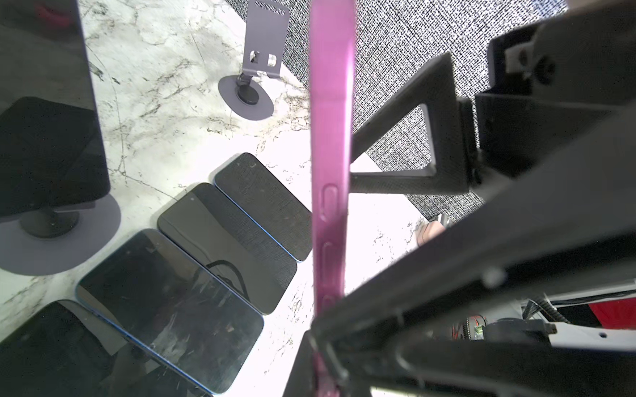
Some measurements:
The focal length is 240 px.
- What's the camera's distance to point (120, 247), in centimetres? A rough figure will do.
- ~21cm
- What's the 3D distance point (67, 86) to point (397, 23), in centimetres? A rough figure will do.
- ~46cm
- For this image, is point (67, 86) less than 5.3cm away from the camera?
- no
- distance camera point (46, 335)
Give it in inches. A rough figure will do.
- ~7in
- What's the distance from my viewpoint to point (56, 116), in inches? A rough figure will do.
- ~5in
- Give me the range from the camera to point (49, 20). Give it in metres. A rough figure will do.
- ~0.10m
